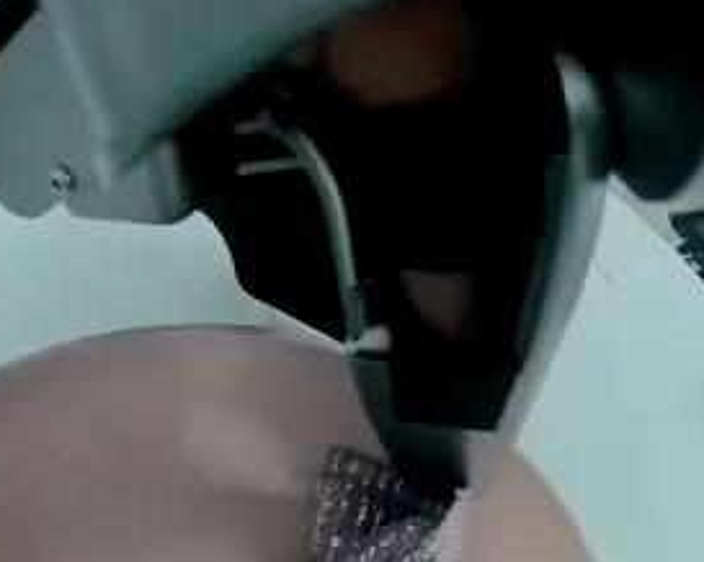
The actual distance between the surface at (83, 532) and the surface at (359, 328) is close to 3.6 in.
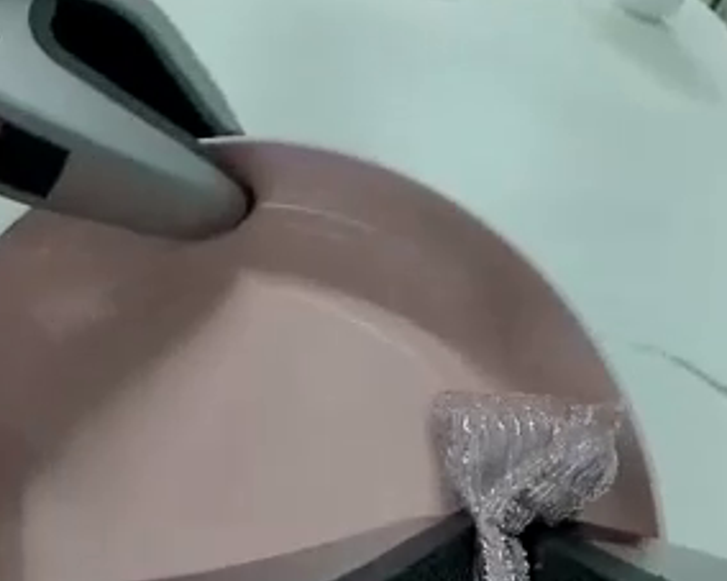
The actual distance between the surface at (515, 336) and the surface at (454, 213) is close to 1.7 in.
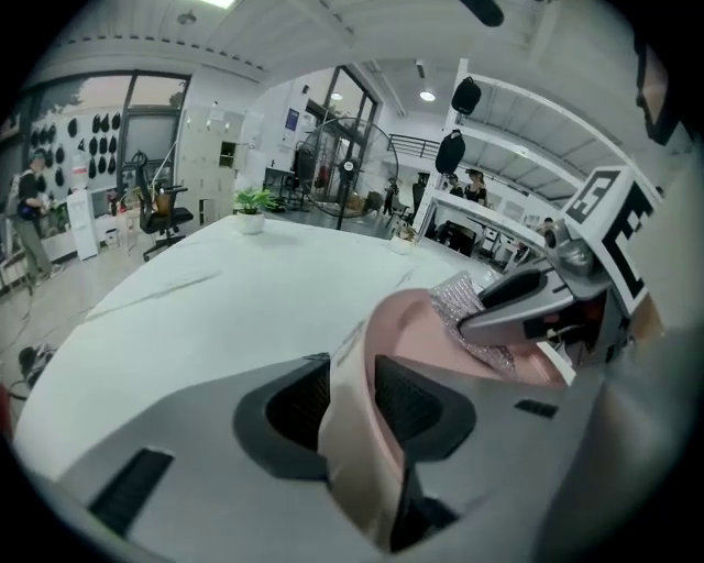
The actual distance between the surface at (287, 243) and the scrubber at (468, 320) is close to 12.4 in.
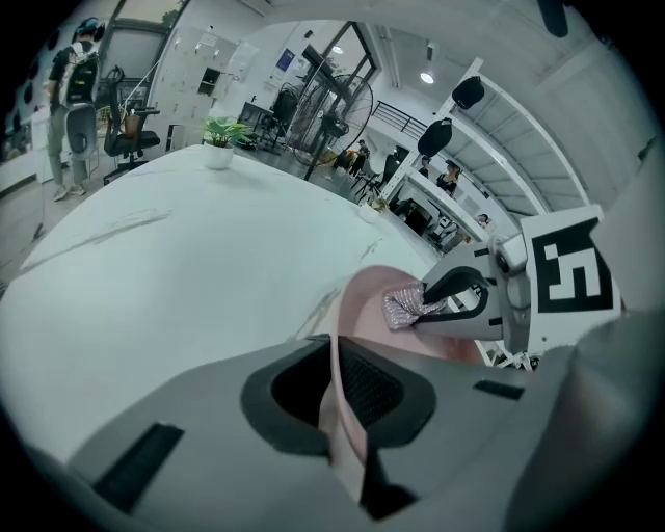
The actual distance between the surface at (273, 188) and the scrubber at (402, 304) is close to 11.6 in.
